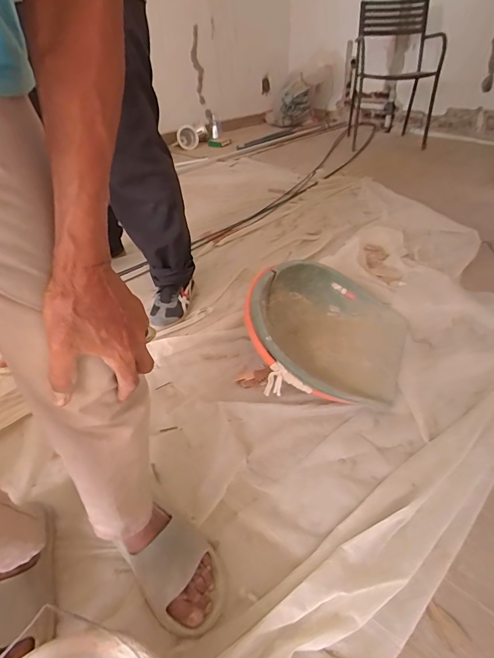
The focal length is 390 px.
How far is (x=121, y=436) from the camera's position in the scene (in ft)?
1.463

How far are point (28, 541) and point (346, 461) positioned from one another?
1.819 ft

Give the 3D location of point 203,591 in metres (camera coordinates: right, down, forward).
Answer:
(-0.066, 0.394, 0.579)

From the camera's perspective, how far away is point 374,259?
1.374 metres

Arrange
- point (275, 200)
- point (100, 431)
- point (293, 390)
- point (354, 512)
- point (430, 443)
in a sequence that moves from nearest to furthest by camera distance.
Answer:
point (100, 431) → point (354, 512) → point (430, 443) → point (293, 390) → point (275, 200)

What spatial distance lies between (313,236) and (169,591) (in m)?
1.295

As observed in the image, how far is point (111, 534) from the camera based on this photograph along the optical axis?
1.892ft

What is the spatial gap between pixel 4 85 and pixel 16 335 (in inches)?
8.02

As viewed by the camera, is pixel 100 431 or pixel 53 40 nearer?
pixel 53 40

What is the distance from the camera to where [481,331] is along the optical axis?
103.5cm

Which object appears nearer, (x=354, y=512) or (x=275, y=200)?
(x=354, y=512)

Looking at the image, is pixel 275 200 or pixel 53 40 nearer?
pixel 53 40

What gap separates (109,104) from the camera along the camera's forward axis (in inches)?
12.25

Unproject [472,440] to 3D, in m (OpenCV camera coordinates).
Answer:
(0.449, 0.222, 0.767)

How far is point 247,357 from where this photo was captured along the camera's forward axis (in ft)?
3.380

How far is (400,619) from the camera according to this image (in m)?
0.545

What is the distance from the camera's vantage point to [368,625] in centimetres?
54.5

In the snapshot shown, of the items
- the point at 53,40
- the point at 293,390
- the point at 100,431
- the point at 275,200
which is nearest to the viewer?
the point at 53,40

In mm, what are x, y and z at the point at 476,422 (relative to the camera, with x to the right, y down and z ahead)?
(484, 197, 812)

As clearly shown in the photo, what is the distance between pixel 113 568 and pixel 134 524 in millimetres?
121

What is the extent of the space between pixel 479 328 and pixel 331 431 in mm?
542

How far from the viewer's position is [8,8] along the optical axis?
324mm

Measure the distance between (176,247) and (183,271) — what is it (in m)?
0.080
